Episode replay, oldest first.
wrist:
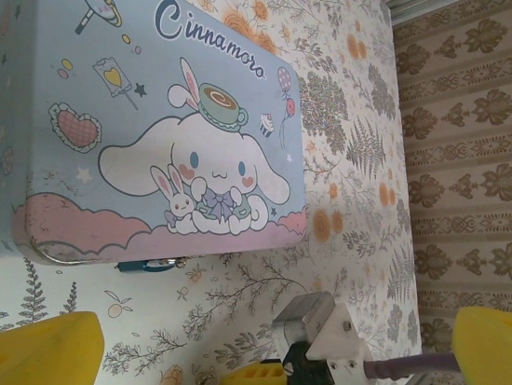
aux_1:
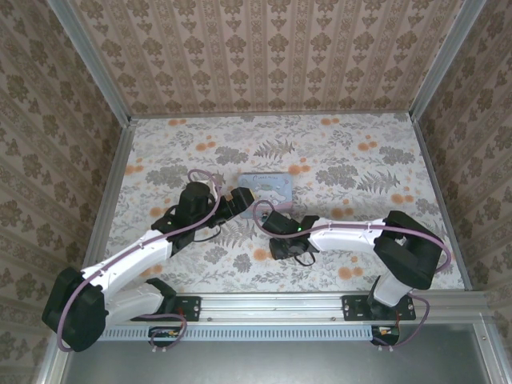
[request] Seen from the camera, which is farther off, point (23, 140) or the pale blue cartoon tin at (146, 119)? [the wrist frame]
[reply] The pale blue cartoon tin at (146, 119) is the more distant one.
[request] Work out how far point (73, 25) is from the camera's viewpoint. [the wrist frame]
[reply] Close to 13.9 cm.
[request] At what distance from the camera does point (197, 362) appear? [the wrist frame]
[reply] The depth is 26.0 cm.
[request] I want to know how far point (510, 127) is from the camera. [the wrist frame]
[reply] Roughly 63.0 cm from the viewpoint.
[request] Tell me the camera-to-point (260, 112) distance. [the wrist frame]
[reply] The depth is 22.4 cm.
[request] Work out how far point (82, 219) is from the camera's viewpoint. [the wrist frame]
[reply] It's 13.4 cm away.
